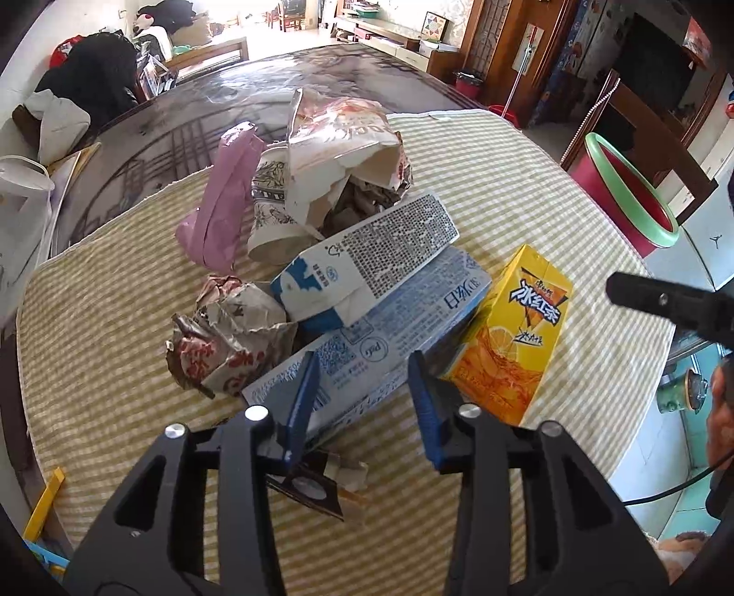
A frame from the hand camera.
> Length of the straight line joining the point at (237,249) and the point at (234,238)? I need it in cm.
approximately 1.7 centimetres
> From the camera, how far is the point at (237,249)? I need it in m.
approximately 0.209 metres
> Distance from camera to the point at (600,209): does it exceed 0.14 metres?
yes
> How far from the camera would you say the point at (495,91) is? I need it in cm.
approximately 177.9 centimetres
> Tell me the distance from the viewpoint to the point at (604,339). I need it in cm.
approximately 20.1 centimetres
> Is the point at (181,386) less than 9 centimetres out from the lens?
no
